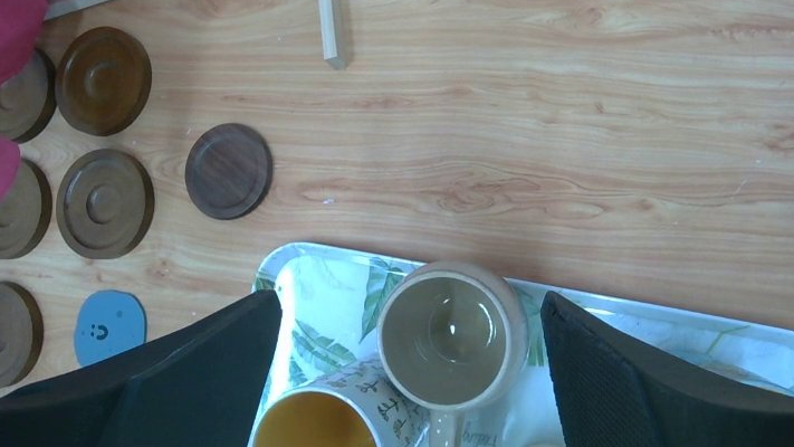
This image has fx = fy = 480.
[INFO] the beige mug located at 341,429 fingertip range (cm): 22.2
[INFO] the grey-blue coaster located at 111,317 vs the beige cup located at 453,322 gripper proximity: beige cup
